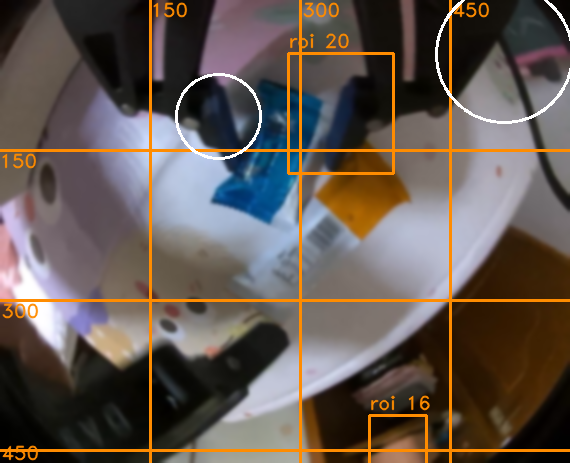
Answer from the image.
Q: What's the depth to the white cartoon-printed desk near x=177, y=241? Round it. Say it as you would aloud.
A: Fourteen centimetres
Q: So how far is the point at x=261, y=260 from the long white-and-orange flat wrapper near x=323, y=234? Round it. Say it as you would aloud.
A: Four centimetres
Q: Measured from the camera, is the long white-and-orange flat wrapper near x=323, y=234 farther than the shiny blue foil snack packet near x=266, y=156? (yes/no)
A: Yes
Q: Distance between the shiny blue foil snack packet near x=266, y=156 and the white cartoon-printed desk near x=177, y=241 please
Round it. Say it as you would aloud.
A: Eight centimetres
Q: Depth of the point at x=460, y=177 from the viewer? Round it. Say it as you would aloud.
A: Fourteen centimetres
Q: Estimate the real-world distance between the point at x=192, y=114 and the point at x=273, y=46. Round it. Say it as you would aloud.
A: Eight centimetres
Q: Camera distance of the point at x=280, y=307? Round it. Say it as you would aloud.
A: Sixteen centimetres
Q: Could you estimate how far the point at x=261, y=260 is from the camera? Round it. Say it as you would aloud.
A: Fourteen centimetres
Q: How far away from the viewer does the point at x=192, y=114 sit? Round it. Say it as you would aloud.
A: Seven centimetres
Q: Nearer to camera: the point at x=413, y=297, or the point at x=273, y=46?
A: The point at x=273, y=46
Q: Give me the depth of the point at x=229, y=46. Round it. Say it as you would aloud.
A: Ten centimetres
